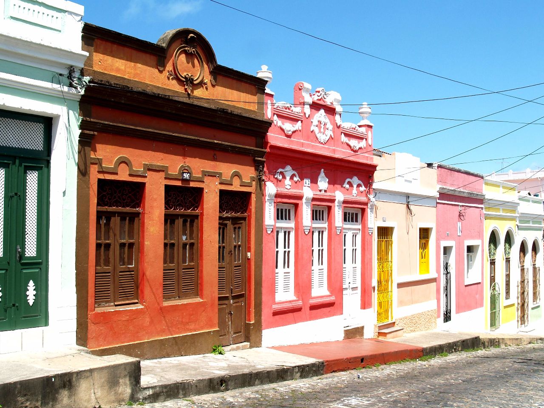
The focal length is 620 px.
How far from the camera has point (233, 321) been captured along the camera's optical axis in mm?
11117

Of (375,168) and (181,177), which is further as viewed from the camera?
(375,168)

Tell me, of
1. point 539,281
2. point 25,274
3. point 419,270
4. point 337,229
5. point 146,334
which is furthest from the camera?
point 539,281

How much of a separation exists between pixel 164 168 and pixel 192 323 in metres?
2.55

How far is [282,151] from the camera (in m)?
12.1

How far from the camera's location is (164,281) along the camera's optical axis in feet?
32.1

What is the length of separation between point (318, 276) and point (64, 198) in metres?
6.61

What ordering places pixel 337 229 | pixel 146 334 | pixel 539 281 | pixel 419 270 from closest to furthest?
1. pixel 146 334
2. pixel 337 229
3. pixel 419 270
4. pixel 539 281

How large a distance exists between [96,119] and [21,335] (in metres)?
3.04

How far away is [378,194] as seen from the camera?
15289 mm

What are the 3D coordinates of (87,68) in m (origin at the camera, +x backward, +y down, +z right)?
(-8.53, -1.87, -2.54)

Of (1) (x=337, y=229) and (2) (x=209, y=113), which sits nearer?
(2) (x=209, y=113)

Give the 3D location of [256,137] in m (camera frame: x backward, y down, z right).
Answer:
(-11.56, -1.23, -0.29)

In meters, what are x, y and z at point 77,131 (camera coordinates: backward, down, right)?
(-8.38, -0.98, -2.63)

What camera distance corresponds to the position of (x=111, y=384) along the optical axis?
6984 millimetres

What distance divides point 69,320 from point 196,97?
4140 millimetres

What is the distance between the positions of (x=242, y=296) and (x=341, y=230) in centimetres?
340

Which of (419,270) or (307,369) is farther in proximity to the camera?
(419,270)

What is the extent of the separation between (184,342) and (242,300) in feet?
5.80

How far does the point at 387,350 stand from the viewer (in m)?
12.9

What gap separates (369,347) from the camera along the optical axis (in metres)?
13.2

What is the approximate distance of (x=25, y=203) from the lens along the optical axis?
7.84 m

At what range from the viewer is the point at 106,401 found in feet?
22.7
